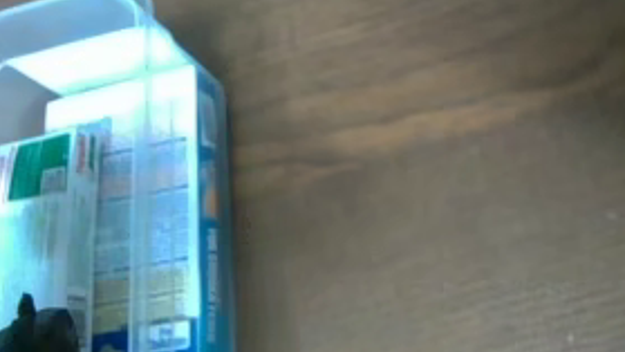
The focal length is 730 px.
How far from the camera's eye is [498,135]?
379mm

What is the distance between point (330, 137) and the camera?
418 millimetres

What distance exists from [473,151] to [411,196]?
0.041 meters

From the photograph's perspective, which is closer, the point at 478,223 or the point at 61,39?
the point at 478,223

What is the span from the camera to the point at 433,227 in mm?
381

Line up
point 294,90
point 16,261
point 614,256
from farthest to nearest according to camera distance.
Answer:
point 294,90 > point 16,261 > point 614,256

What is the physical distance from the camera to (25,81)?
1.455 feet

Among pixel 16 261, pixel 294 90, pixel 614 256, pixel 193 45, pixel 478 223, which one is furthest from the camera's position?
pixel 193 45

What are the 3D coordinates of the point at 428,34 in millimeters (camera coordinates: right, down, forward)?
(68, -82, 412)

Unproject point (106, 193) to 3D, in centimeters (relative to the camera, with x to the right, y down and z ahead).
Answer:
(-10.8, 0.8, 41.9)

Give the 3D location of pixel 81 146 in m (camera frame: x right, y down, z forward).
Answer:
(-0.120, -0.017, 0.414)

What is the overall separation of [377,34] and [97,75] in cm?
16.0

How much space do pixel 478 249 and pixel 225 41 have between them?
0.209m

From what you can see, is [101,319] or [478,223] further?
[101,319]

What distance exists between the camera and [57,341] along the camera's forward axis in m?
0.099

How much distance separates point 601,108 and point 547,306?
106 millimetres

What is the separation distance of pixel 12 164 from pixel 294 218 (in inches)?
5.99

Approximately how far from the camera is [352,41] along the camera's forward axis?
43.0 cm

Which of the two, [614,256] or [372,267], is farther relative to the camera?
[372,267]

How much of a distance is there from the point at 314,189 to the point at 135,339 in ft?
0.383

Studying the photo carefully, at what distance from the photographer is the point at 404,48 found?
16.37 inches

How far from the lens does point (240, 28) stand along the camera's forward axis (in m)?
0.464

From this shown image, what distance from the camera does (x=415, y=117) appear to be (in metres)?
0.401
